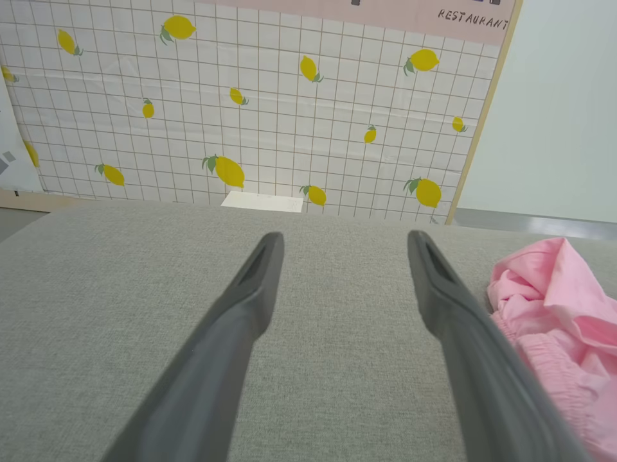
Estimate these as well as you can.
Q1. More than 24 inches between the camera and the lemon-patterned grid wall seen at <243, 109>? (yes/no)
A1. Yes.

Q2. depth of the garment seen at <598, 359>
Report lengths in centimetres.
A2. Approximately 18.6 centimetres.

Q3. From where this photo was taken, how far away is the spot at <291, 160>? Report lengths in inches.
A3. Approximately 34.5 inches.

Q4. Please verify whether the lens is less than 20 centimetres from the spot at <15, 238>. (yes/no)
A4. No.

